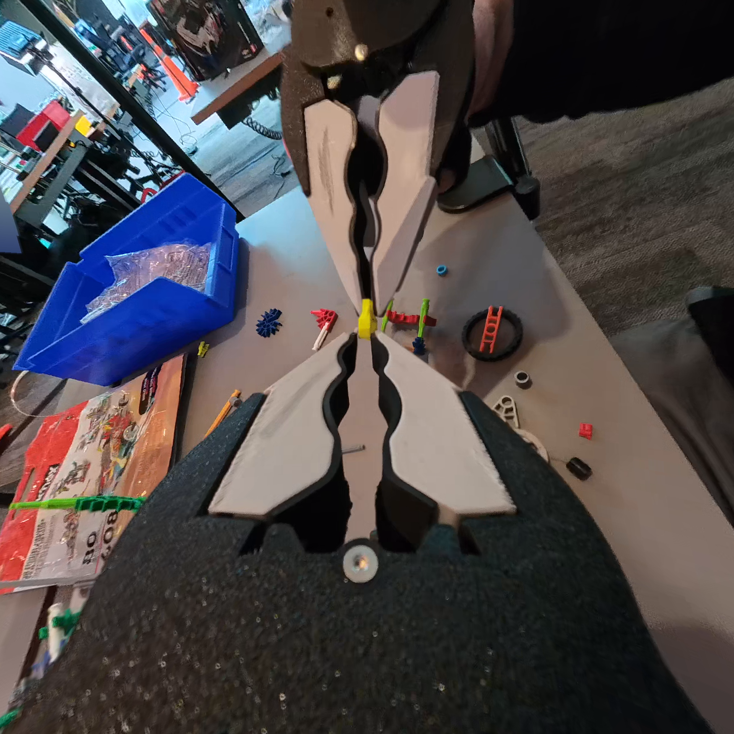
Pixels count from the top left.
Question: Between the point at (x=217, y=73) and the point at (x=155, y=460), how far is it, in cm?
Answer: About 170.8cm.

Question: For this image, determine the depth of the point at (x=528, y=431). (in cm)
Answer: About 20.7cm.

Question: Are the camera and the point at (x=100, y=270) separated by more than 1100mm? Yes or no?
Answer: No.

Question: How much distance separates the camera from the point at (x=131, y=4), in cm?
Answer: About 366.2cm.

